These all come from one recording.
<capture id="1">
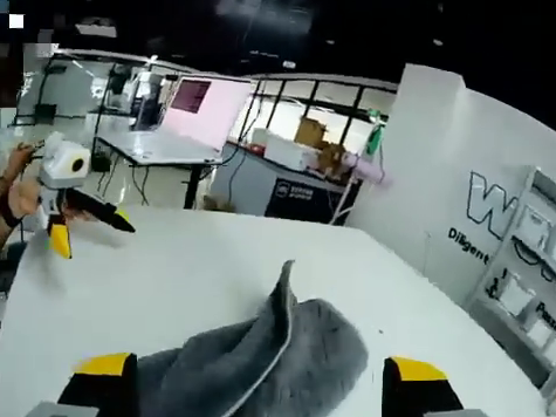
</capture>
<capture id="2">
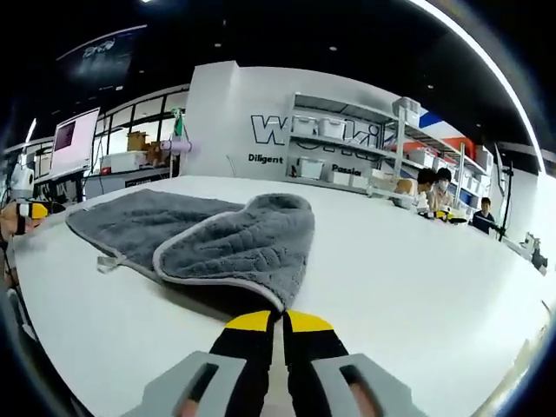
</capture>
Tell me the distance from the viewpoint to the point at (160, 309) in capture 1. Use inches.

11.0 in

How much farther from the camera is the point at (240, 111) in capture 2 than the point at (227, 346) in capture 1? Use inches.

84.7 in

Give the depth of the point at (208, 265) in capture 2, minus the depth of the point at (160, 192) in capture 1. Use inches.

-103.8 in

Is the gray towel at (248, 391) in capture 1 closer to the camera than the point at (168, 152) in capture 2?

yes

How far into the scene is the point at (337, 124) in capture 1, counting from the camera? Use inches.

152.9 in

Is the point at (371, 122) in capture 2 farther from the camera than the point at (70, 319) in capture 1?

yes

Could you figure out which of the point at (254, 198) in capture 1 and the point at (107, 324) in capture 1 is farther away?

the point at (254, 198) in capture 1

